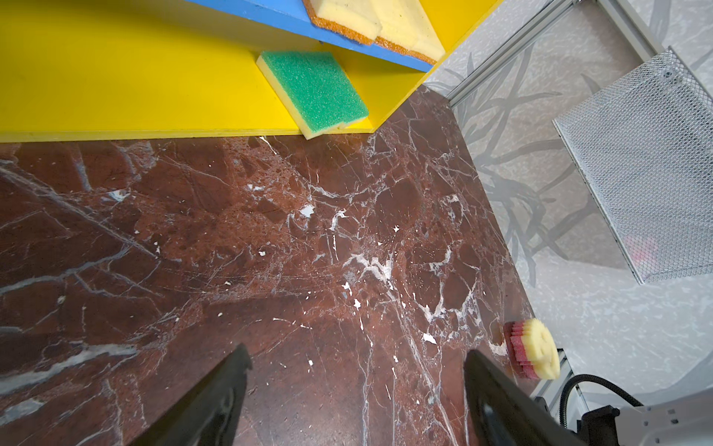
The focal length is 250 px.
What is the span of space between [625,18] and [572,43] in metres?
0.094

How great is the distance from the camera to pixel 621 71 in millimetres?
542

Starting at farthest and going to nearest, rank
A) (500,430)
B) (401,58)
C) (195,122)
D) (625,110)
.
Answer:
(625,110), (401,58), (195,122), (500,430)

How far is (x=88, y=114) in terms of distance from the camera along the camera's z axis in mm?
205

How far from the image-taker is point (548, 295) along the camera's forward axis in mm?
642

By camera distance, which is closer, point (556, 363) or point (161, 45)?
point (161, 45)

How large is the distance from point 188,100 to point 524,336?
634 mm

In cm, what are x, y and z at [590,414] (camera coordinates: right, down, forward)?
(33.2, 25.3, 35.1)

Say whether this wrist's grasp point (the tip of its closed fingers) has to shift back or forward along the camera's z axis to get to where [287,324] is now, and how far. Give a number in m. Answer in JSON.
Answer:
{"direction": "forward", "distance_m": 0.158}

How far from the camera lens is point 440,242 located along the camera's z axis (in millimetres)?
468

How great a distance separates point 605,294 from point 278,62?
78.8 cm

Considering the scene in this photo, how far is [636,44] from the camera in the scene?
50.3cm

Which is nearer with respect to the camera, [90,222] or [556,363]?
[90,222]

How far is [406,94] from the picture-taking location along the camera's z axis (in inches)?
15.32

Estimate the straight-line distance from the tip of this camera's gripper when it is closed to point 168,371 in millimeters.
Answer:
176

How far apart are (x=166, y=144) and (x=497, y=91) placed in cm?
82.5

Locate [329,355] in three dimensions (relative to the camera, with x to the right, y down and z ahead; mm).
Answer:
(-27, 132, 266)

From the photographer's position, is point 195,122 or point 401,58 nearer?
point 195,122

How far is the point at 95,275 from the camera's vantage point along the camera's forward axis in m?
0.183

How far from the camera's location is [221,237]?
9.57 inches

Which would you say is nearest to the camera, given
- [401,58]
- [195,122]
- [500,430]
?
[500,430]

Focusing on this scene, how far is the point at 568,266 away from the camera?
0.613 metres

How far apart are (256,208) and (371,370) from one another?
0.709 ft

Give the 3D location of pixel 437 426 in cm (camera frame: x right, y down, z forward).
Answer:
(10.4, 24.1, 31.5)

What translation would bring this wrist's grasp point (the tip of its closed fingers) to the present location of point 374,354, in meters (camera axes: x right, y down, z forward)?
(0.024, 0.096, 0.203)

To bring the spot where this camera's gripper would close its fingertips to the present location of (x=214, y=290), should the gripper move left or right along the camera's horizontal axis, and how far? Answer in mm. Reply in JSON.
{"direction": "left", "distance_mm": 125}

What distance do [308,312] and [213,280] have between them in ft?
0.321
